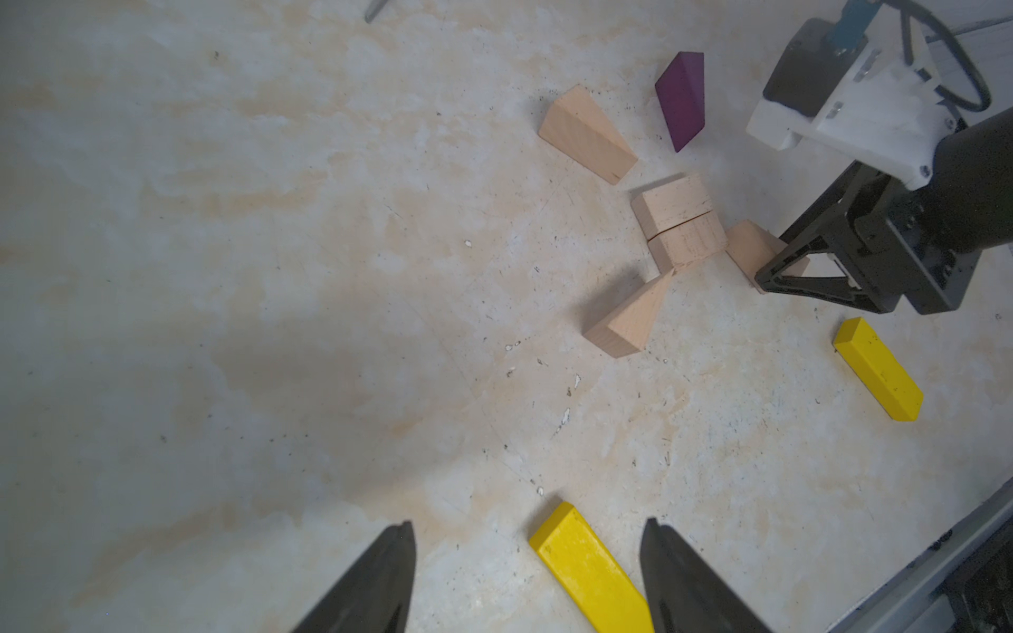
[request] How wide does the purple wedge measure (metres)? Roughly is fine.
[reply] ~0.03 m
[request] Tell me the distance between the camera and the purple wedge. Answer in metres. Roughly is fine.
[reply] ~0.26 m
